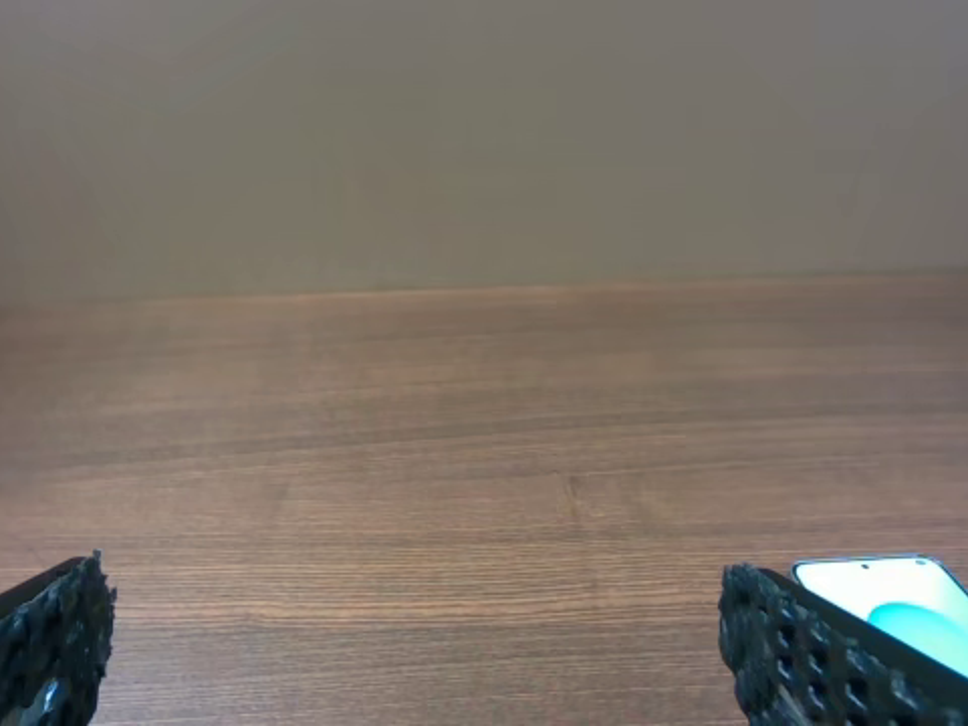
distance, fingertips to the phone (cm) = 29.6
